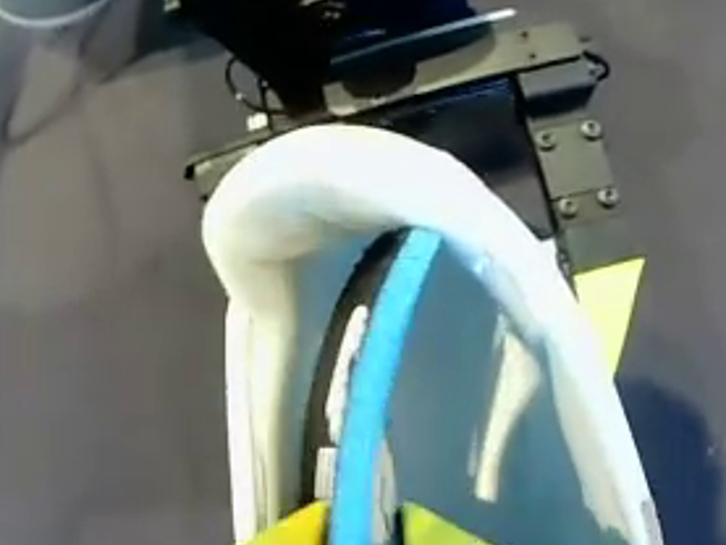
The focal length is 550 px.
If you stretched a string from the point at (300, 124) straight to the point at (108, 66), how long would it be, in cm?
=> That's roughly 23 cm.
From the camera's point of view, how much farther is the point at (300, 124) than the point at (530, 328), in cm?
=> Around 6 cm deeper.
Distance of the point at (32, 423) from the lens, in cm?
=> 27 cm from the camera.
